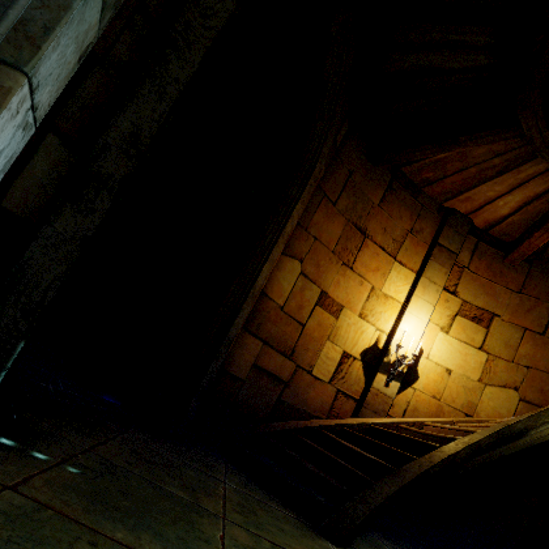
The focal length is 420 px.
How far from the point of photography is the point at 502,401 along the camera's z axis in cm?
712

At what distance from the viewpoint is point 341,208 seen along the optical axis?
710 centimetres

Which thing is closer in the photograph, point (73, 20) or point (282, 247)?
point (73, 20)

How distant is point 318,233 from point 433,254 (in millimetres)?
2435

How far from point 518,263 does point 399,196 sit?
8.41 ft

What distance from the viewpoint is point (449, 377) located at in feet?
24.2

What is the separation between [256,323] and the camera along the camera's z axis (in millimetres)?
6165

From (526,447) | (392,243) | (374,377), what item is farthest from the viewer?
(392,243)

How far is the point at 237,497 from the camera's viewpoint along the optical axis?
12.0 ft

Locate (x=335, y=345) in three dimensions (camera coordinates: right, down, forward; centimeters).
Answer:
(105, 125, 705)

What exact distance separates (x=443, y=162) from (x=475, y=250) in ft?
6.38

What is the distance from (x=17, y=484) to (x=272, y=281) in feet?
15.1

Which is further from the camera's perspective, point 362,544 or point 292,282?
point 292,282

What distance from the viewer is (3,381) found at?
2.43 m

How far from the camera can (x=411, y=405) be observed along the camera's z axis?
7182 millimetres

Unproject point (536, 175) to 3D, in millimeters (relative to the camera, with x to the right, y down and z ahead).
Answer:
(3927, -1428, 6469)

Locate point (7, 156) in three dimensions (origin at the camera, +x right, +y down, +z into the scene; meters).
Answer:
(-0.73, -0.31, 1.19)

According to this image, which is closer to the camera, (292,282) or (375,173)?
(292,282)

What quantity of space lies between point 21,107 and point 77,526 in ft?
5.75

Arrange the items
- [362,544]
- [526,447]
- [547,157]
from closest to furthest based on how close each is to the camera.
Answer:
[362,544]
[526,447]
[547,157]

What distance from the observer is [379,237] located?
7576 millimetres

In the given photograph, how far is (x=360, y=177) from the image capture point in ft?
24.0

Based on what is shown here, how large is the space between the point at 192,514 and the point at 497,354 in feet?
21.8
